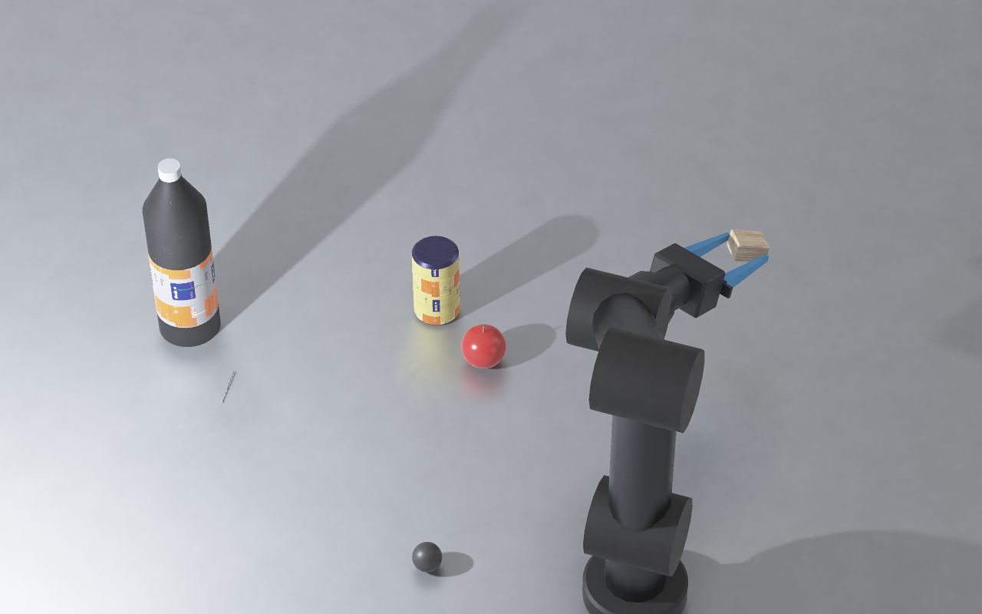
Query: Range to the spot at pixel column 168, row 282? Tell me briefly.
Result: 3.71 m, roughly.
Query: Would you say the can at column 436, row 280 sits under 2 m away from the camera?
Result: no
Query: How far would I have to move to get from the can at column 436, row 280 to the ball at column 426, row 556 in a straight line? Tell me briefly.
Result: Looks like 0.45 m.
Query: Kindly provide the distance between the spot at pixel column 439, row 274 and the block at column 746, row 245. Tell me briefly.
Result: Somewhere around 0.43 m.
Query: For my depth test, please say which of the block at column 746, row 245 and the spot at pixel column 851, row 9 is the farther object. Tell me briefly.
Result: The spot at pixel column 851, row 9 is more distant.
Query: what depth is the bottle at column 181, row 259 at
Tell me briefly.
Result: The depth is 3.67 m.
Query: What's the distance to the ball at column 426, row 556 from the camera position? Tell me briefly.
Result: Around 3.49 m.
